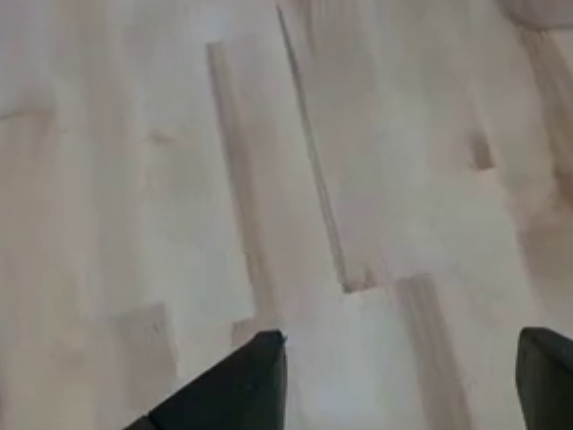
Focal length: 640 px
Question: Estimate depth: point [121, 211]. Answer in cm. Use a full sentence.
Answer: From the lens, point [121, 211] is about 34.5 cm away.

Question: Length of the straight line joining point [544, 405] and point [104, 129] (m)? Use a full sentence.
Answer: The estimated distance from point [104, 129] to point [544, 405] is 0.305 m.

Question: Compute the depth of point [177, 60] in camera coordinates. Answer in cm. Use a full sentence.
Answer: Seen from the camera, point [177, 60] lies at a depth of 36.5 cm.

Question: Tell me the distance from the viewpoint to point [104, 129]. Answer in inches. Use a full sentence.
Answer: In this image, the depth of point [104, 129] is roughly 14.2 in.

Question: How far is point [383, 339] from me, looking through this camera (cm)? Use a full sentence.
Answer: Point [383, 339] sits 29.8 cm from the camera.

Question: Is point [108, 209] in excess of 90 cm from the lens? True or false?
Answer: false

